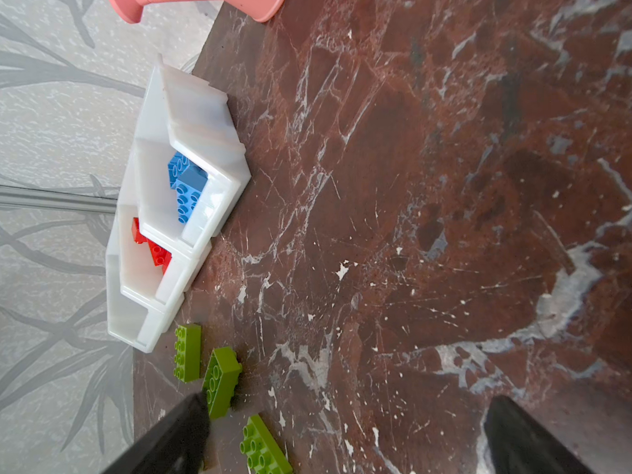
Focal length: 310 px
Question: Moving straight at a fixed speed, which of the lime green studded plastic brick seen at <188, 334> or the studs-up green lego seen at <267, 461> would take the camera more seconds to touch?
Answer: the lime green studded plastic brick

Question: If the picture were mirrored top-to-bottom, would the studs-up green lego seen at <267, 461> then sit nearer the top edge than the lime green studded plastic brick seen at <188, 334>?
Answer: yes

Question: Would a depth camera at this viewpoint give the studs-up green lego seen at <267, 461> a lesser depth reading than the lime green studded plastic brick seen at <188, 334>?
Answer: yes

